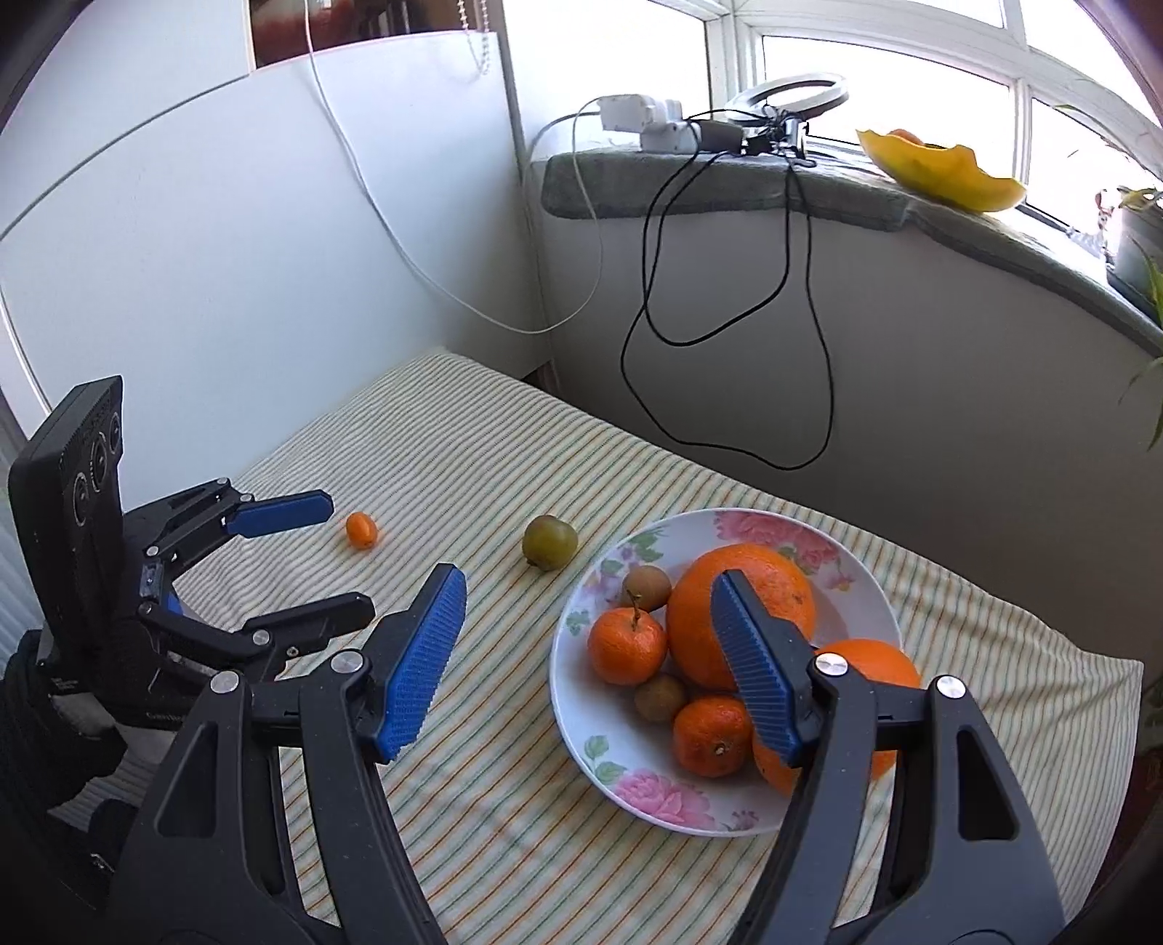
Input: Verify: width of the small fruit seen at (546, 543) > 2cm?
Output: Yes
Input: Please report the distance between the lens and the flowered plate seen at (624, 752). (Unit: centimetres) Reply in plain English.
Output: Along the camera's viewing axis, the flowered plate seen at (624, 752) is 16.9cm out.
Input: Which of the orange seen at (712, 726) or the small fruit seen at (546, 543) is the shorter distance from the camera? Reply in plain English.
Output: When the orange seen at (712, 726) and the small fruit seen at (546, 543) are compared by distance to the camera, the closer is the orange.
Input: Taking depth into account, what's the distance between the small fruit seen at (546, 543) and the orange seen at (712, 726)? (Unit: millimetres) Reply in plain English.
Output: The estimated distance from the orange seen at (712, 726) to the small fruit seen at (546, 543) is 142mm.
